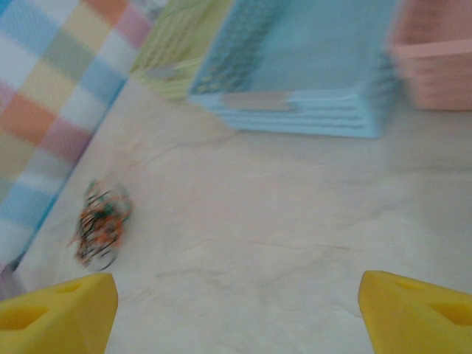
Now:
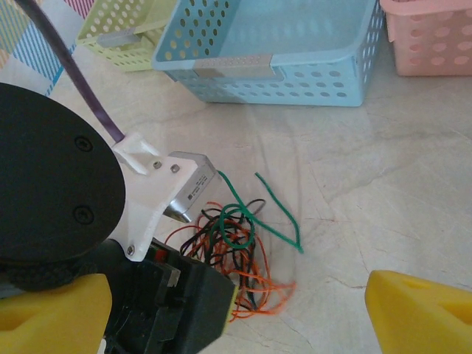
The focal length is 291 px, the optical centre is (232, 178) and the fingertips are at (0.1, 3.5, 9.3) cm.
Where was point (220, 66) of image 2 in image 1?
[244, 99]
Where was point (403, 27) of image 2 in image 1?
[413, 67]
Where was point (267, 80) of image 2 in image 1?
[287, 112]
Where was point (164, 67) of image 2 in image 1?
[196, 98]
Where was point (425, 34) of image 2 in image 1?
[437, 72]
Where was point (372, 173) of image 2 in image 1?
[385, 204]
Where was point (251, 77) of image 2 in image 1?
[272, 109]
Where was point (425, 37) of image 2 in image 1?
[438, 76]
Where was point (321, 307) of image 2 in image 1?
[328, 334]
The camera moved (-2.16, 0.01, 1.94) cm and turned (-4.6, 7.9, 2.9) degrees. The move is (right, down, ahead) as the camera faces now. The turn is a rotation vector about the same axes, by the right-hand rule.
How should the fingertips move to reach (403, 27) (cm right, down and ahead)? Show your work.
Match in image 1: (413, 67)
Lens distortion: small
Without the rotation = (413, 67) rotated by (4.6, -7.9, -2.9) degrees = (360, 41)
Disparity in x = 360 - 403 = -43 px
Pixels from centre = 360 - 232 = 128 px
Depth = (focal length · move right - pixels from centre · move ahead) / disparity = (291 · (-2.16) - 128 · 1.94) / (-43) = (-628.56 - 248.32) / (-43) = -876.88 / (-43) = 20.4 cm
Right of the camera ≈ 12.2 cm
Down from the camera ≈ -10.7 cm
Offset = (right, down, depth) - fingertips = (12.2, -10.7, 20.4) - (0.1, 3.5, 9.3) = (12.1, -14.2, 11.1) cm
Between the fingers? no
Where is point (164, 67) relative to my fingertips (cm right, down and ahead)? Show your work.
Match in image 1: (196, 98)
Lens distortion: small
Without the rotation = (196, 98) rotated by (4.6, -7.9, -2.9) degrees = (148, 73)
Disparity in x = 148 - 164 = -16 px
Pixels from centre = 148 - 232 = -84 px
Depth = (focal length · move right - pixels from centre · move ahead) / disparity = (291 · (-2.16) - (-84) · 1.94) / (-16) = (-628.56 - (-162.96)) / (-16) = -465.6 / (-16) = 29.1 cm
Right of the camera = (x - centre x) · depth / focal length = (164 - 232) · 29.1 / 291 = -6.8 cm
Down from the camera = (y - centre y) · depth / focal length = (67 - 178) · 29.1 / 291 = -11.1 cm
Offset = (right, down, depth) - fingertips = (-6.8, -11.1, 29.1) - (0.1, 3.5, 9.3) = (-6.9, -14.6, 19.8) cm
Between the fingers? no
